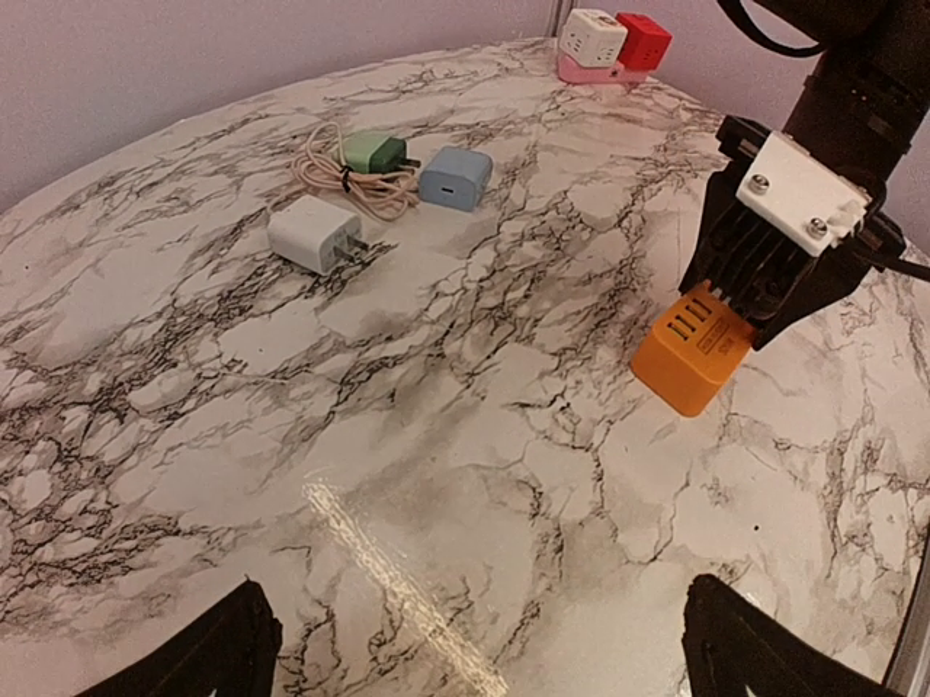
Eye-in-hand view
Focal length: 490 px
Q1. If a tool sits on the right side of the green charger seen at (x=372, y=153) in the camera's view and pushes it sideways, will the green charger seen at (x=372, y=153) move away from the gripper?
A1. yes

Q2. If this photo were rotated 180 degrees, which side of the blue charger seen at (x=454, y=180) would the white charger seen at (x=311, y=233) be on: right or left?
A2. right

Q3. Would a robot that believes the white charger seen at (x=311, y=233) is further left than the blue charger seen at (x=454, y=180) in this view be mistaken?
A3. no

